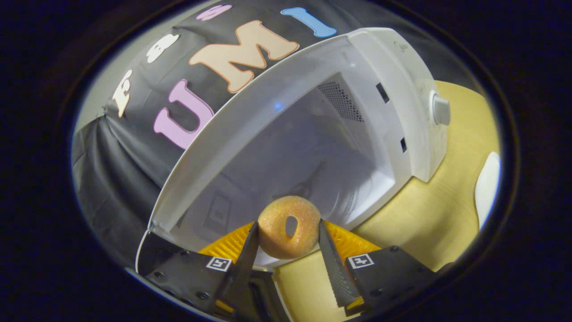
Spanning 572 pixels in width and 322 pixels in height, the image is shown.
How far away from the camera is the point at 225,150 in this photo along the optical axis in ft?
0.28

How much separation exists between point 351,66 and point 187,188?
0.569ft

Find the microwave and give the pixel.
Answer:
(402, 76)

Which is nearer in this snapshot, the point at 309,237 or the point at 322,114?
the point at 309,237

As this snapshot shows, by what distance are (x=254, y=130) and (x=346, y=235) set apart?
0.383 ft

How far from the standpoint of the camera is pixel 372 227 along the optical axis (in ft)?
0.54

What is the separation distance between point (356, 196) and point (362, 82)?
181mm

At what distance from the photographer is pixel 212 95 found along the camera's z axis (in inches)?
16.04

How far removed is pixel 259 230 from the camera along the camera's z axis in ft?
0.39

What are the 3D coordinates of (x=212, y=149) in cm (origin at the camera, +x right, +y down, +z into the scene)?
(-4.8, -1.2, 8.4)

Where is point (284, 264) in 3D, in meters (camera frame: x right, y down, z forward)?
(-0.001, 0.207, 0.201)

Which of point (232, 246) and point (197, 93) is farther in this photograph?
point (197, 93)

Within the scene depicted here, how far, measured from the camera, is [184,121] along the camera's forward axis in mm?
428

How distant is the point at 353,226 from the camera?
18.2 cm

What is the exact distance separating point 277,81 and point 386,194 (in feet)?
0.68

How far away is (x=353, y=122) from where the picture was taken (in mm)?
155

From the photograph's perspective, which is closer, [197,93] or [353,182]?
[353,182]

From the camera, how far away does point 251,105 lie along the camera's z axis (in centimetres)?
7.5

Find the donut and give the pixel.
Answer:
[288, 226]
